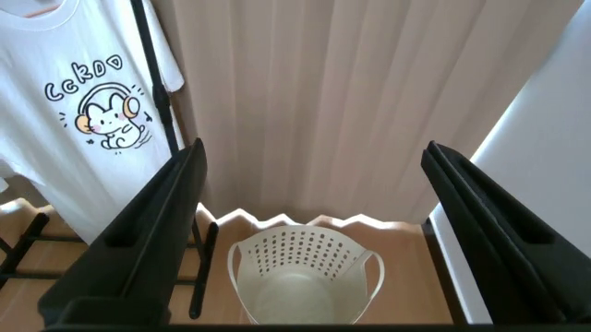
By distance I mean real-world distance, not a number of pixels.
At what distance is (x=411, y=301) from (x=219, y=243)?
0.812 m

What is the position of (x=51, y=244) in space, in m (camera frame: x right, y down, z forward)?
(-0.967, 0.307, 1.156)

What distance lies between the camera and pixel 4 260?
43.10 inches

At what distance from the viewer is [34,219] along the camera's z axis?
1206mm

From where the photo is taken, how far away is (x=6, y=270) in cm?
107.3

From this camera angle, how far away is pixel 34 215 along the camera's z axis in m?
1.224

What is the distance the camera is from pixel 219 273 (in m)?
1.152

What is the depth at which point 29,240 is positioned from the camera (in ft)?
3.764

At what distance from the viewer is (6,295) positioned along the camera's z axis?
40.61 inches

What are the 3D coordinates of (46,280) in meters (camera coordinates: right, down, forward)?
(-0.920, 0.419, 1.079)

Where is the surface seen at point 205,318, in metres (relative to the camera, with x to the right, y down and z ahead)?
(-0.321, 0.538, 1.047)

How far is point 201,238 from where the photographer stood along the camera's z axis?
126.6cm

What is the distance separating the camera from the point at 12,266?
3.566ft
